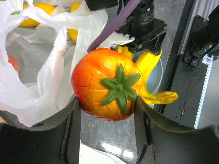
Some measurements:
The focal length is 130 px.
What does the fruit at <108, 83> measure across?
Roughly 0.067 metres
